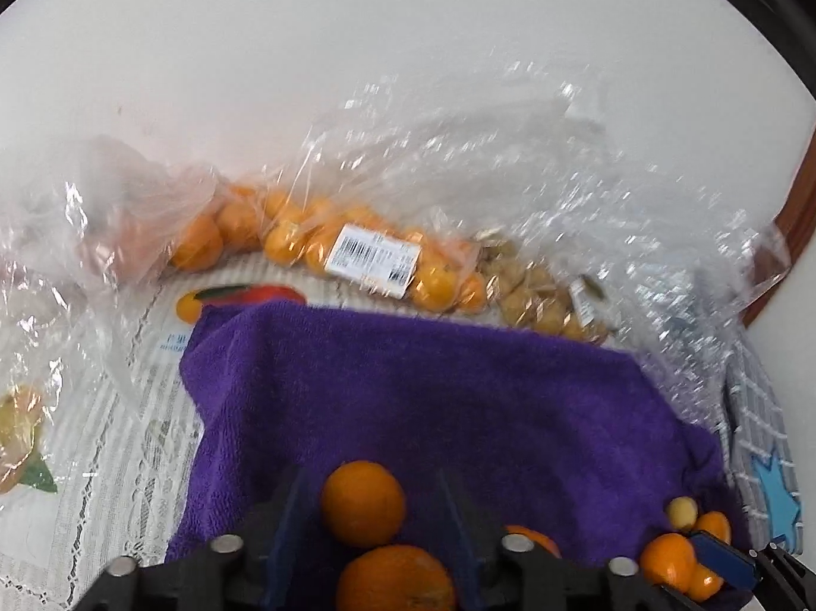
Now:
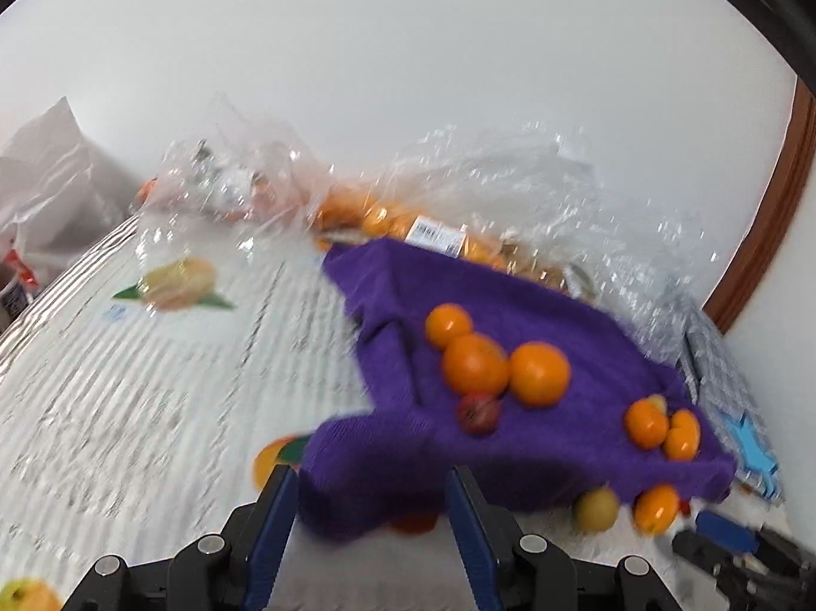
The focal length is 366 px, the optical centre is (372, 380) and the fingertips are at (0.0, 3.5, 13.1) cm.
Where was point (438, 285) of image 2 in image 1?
[358, 373]
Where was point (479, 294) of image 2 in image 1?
[439, 364]
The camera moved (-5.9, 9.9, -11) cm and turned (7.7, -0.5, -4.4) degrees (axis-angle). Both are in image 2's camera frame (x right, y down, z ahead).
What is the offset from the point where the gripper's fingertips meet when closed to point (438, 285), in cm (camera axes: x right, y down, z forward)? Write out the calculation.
Same point in image 1: (358, 373)
Lens distortion: small
Corrected for the turn = (358, 373) rotated by (-7.7, 0.5, 4.4) degrees = (360, 421)
Disparity in y = 421 - 285 = 136 px
Pixels from centre = 421 - 380 = 41 px
Depth = (focal length * move down - pixels from centre * move ahead) / disparity = (366 * 9.9 - 41 * (-11)) / 136 = (3623.4 - (-451)) / 136 = 4074.4 / 136 = 30.0 cm
Right of the camera ≈ 5.6 cm
Down from the camera ≈ -8.1 cm
From the fingertips = (right, down, depth) - fingertips = (5.6, -8.1, 30.0) - (0.0, 3.5, 13.1) = (5.6, -11.6, 16.9) cm
Is that point where the fingertips would close? no
